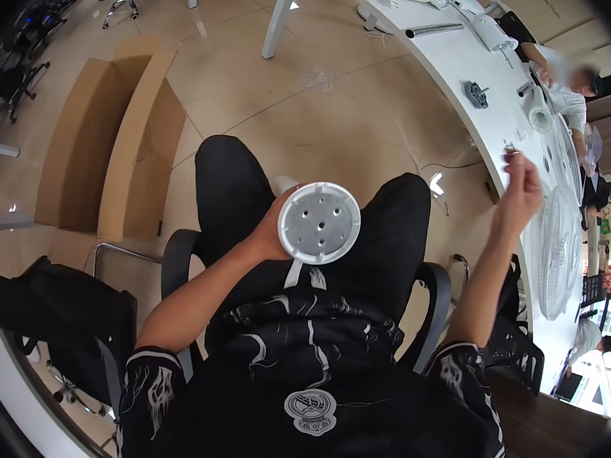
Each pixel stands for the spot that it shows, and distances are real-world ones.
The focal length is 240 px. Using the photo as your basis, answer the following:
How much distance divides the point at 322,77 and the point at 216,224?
1110mm

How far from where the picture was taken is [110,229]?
1.484 feet

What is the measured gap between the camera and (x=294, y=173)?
1.08m

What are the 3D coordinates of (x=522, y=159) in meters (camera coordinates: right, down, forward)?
(0.285, -0.092, 0.198)

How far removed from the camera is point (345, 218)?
29.9 centimetres

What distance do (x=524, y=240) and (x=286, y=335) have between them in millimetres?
633

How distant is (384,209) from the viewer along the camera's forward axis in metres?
0.53

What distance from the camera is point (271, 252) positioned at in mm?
317

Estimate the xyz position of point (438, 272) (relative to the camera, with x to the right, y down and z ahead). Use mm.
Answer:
(304, 99, 468)

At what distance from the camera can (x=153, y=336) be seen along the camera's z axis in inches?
9.99

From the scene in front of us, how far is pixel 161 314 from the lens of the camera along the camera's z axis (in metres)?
0.27

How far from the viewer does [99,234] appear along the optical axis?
0.45 meters

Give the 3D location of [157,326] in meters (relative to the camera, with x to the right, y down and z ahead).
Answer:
(-0.208, 0.137, 0.261)

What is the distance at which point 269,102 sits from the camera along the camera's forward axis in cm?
106.3
